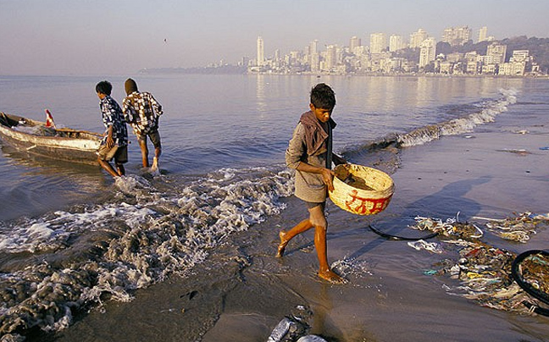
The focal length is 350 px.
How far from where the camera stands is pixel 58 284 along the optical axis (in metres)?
3.62

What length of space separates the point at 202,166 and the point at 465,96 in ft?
127

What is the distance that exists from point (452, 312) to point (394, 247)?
1444 millimetres

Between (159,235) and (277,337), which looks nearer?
(277,337)

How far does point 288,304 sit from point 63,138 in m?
8.40

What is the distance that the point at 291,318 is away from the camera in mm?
3176

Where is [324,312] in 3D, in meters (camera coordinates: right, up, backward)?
(0.47, -1.32, -3.25)

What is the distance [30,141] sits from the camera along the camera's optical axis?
9930 mm

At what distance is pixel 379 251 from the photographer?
14.9 ft

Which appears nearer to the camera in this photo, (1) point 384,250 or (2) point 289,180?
(1) point 384,250

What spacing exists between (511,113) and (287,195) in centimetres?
2248

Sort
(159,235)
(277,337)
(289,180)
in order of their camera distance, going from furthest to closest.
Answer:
(289,180) → (159,235) → (277,337)

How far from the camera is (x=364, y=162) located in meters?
10.8

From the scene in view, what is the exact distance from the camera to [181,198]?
22.0 ft

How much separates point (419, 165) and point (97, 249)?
8.04 meters

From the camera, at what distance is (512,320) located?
3109 mm

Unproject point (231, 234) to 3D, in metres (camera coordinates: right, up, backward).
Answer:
(-0.64, -0.94, -5.24)

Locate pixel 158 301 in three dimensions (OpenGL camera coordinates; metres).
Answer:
(-1.15, -1.29, -3.46)

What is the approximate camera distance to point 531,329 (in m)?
2.97

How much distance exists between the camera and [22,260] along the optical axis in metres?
4.25

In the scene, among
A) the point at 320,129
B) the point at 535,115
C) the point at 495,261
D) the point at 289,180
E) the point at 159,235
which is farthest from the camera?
the point at 535,115

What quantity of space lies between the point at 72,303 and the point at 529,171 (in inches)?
376

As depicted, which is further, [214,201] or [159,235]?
[214,201]
